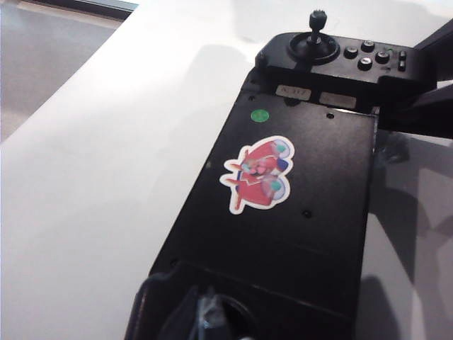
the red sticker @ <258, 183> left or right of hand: right
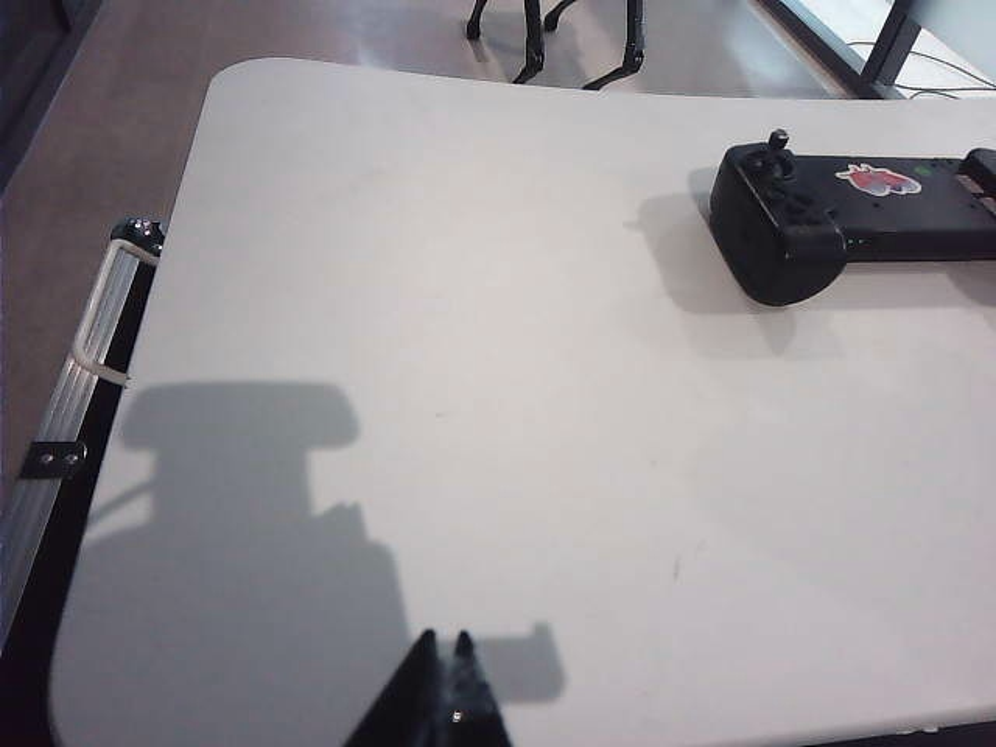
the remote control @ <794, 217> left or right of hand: right
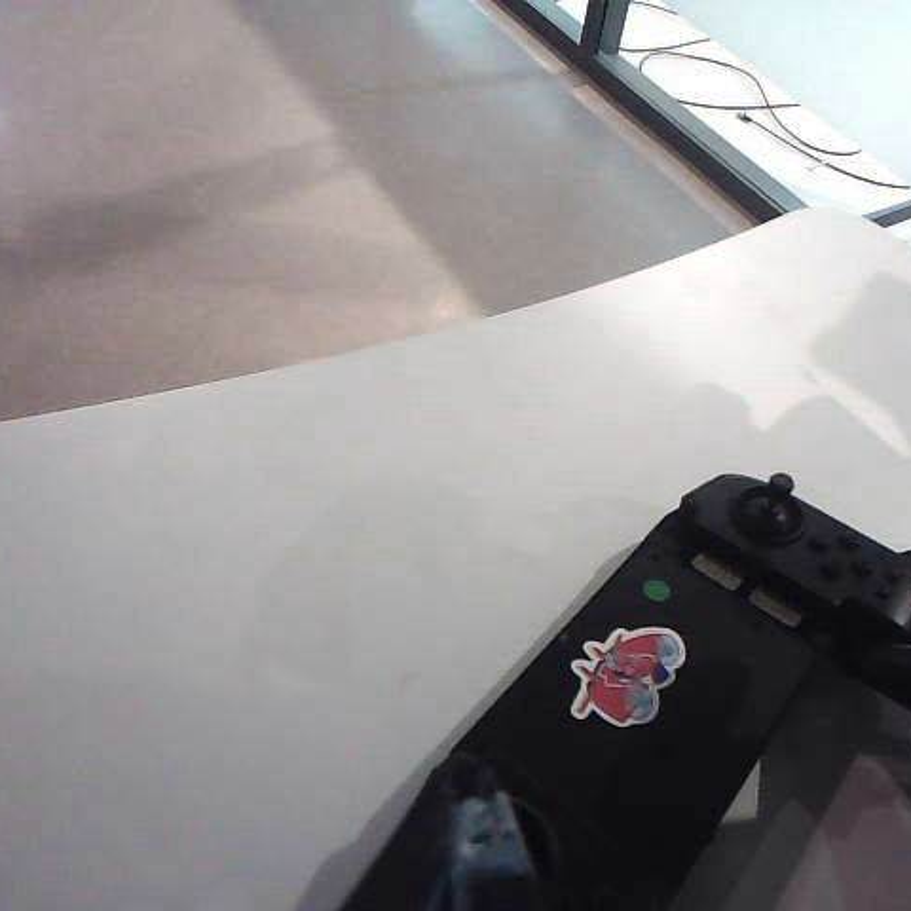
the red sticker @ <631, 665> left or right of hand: right
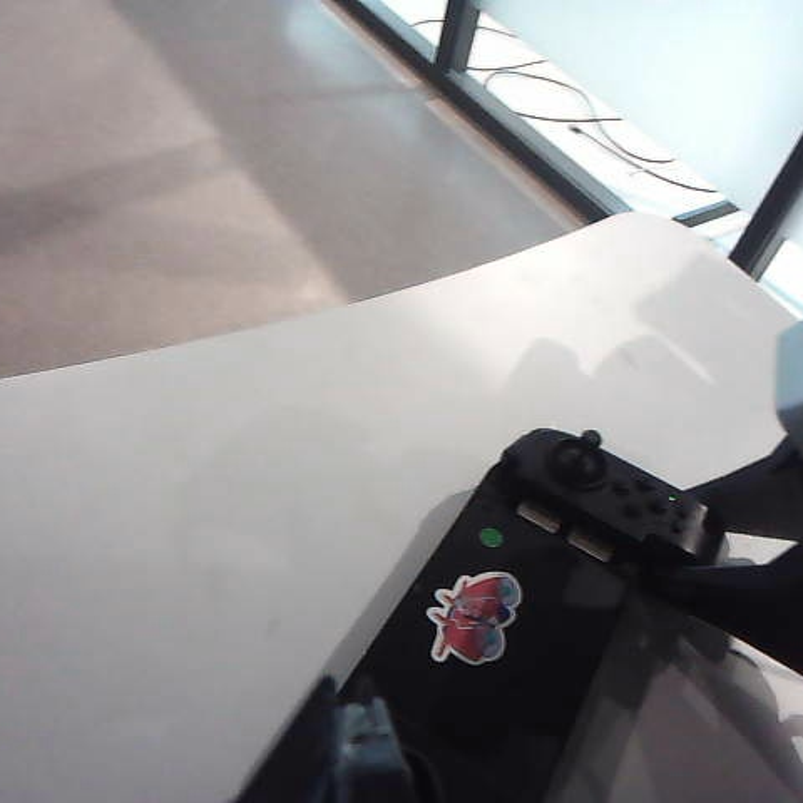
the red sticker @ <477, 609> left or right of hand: right
